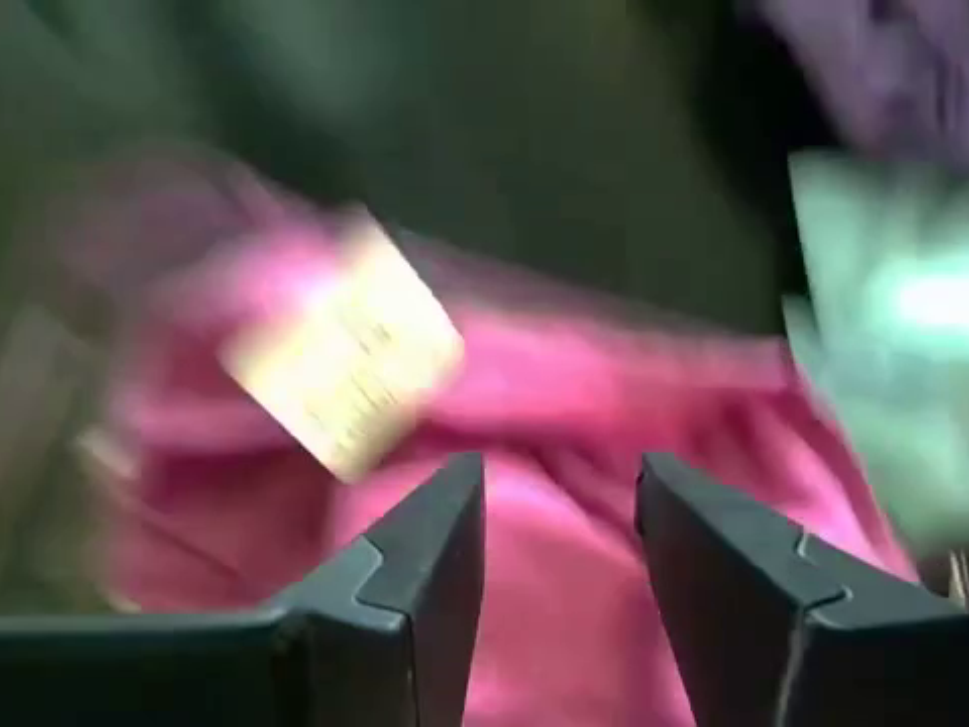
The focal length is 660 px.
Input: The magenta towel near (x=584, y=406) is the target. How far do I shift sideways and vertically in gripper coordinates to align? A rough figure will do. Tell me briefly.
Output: Shift 1 cm right and 2 cm down.
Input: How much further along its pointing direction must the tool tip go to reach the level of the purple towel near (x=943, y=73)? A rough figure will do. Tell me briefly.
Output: 17 cm or so.
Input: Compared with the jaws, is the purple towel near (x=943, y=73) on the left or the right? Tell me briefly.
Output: I'd say right.
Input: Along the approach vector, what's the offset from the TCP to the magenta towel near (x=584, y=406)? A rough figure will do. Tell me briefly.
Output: 8 cm.
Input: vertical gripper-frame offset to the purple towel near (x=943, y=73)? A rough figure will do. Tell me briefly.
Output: You need 7 cm up.
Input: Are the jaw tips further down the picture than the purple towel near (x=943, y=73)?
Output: Yes.
